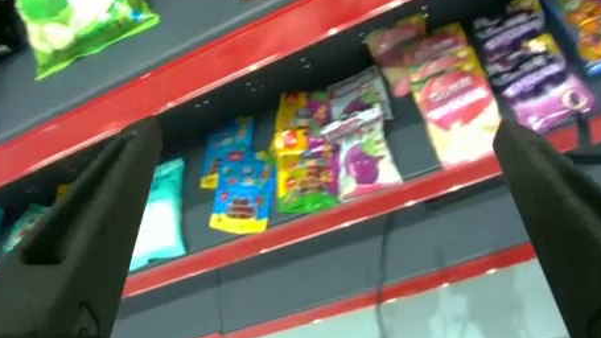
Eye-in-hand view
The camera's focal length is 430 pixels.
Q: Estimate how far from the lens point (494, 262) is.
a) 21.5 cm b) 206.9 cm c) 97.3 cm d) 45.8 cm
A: c)
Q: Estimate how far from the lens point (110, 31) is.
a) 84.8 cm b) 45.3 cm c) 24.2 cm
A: b)
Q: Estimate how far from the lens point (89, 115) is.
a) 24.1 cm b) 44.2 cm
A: b)
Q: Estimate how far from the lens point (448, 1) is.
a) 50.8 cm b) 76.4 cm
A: b)
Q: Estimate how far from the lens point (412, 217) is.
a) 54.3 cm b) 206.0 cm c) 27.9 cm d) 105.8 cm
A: d)
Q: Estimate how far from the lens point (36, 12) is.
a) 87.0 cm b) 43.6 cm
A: b)
